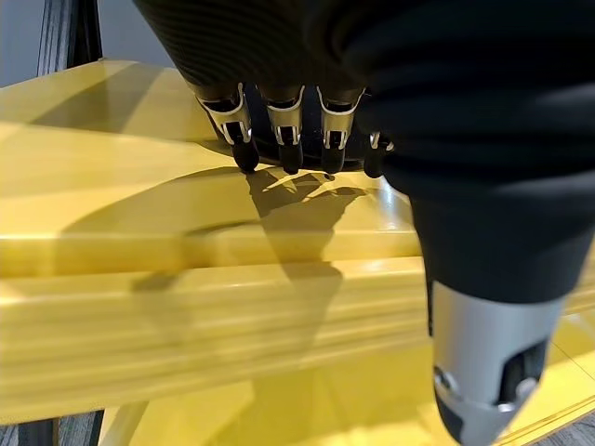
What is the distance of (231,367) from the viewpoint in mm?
111

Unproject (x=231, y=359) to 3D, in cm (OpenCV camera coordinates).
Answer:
(-2.7, 4.5, 10.9)

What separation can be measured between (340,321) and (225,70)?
9.7cm

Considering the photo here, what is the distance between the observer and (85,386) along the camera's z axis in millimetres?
99

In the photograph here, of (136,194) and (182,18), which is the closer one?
(182,18)

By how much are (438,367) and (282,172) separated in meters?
0.139

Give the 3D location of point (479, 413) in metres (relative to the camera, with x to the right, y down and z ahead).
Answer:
(0.042, 0.042, 0.070)

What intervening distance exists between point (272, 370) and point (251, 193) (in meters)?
0.083

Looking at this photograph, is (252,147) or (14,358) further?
(252,147)

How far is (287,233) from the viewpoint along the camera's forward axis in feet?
0.387

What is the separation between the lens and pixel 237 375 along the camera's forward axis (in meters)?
0.113

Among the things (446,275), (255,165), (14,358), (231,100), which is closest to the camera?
(446,275)

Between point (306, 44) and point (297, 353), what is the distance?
104 millimetres

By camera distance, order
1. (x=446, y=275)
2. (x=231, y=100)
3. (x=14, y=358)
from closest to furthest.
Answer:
(x=446, y=275) → (x=14, y=358) → (x=231, y=100)

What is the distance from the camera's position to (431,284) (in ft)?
0.230

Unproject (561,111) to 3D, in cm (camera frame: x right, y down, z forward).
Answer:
(3.6, -1.8, 4.1)

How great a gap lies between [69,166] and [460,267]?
0.165 meters

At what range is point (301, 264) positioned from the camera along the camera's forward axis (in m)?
0.111

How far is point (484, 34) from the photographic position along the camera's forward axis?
0.134 feet

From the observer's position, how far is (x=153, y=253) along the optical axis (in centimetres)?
10.2

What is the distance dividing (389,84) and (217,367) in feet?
0.346

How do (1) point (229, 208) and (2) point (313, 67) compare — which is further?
(1) point (229, 208)

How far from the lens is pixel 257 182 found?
6.32 inches
